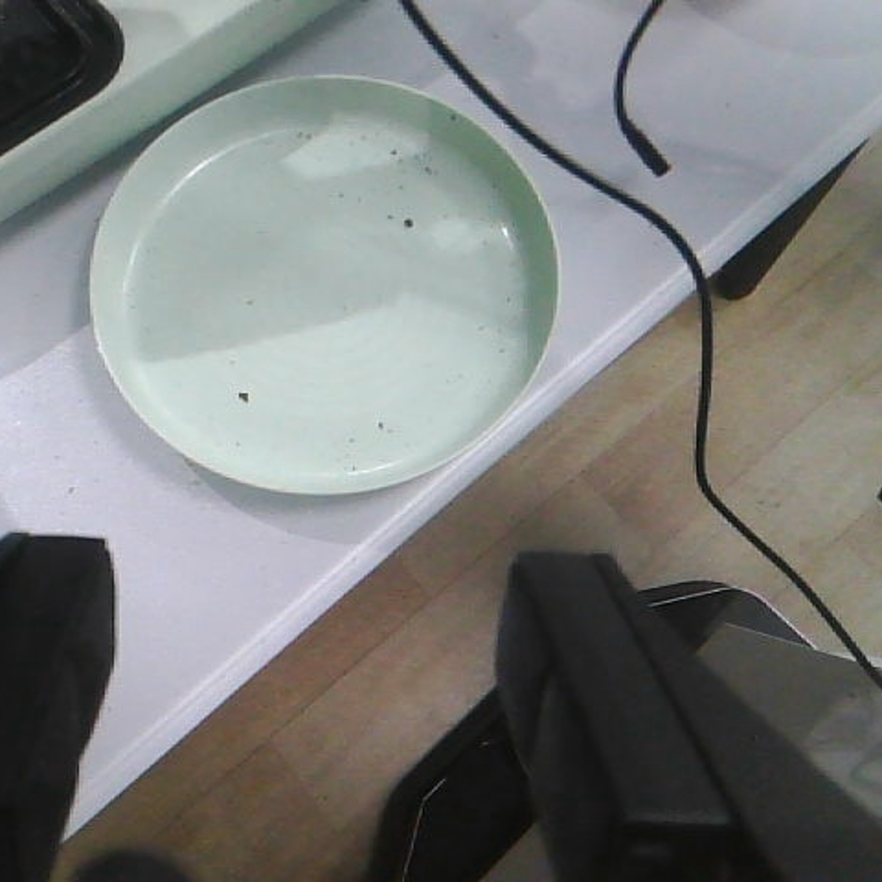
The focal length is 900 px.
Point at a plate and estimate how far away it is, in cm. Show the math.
Position in the image: (324, 274)
Opposite edges: (90, 285), (557, 285)
Apparent span = 557 − 90 = 467 px
Actual span ≈ 18.4 cm
Distance from the camera = focal length × actual span ÷ apparent span = 900 × 18.4 ÷ 467 = 35.5 cm
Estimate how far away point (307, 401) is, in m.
0.354
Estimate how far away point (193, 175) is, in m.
0.389
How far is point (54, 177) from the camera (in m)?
0.358
